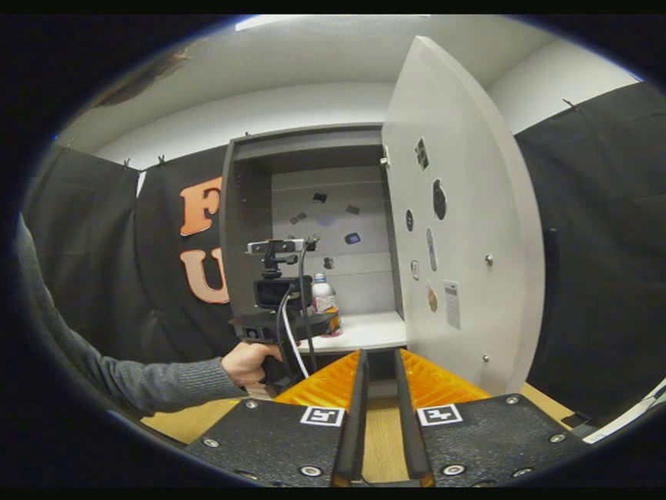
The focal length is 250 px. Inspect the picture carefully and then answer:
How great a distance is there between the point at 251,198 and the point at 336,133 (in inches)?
12.62

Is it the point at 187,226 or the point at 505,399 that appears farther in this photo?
the point at 187,226

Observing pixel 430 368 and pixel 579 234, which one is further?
pixel 579 234

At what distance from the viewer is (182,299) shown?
1024 millimetres

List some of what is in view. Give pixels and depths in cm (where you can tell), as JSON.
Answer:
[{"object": "bottle", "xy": [323, 291], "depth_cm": 64.8}, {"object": "grey knitted sleeve", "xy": [144, 379]}]

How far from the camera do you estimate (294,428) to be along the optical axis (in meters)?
0.06

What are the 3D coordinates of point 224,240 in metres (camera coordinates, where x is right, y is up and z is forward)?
(-0.257, 0.026, 0.542)

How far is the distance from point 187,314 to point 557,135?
2.04 m

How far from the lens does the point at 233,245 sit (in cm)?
57.7

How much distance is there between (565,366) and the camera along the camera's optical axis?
62.2cm

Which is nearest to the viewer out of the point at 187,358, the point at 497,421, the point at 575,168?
the point at 497,421

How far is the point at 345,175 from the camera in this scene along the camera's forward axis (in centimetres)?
85.1

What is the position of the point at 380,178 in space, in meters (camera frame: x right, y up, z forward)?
(0.163, 0.293, 0.844)

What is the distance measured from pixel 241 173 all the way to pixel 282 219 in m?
0.29

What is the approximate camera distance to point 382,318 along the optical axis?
77.5cm

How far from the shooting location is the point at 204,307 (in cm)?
105.4

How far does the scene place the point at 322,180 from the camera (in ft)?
2.81

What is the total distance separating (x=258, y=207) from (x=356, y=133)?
0.39 m
